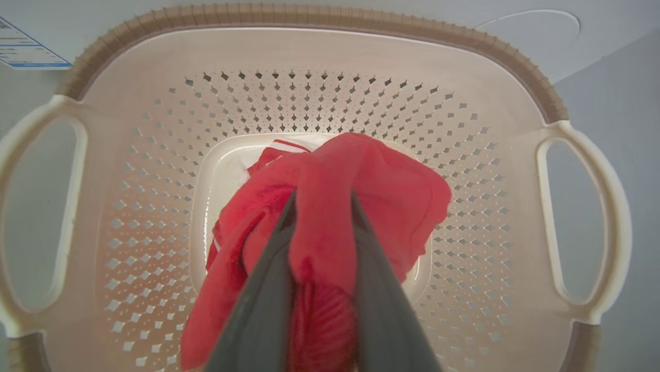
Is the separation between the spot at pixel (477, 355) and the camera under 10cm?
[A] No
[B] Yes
A
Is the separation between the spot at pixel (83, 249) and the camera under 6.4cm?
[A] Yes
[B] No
B
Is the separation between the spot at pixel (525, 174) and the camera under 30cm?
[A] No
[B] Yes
B
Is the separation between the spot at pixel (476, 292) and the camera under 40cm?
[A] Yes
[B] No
A
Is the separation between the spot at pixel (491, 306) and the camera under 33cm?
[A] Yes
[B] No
A
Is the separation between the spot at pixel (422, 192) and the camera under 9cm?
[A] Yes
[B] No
B
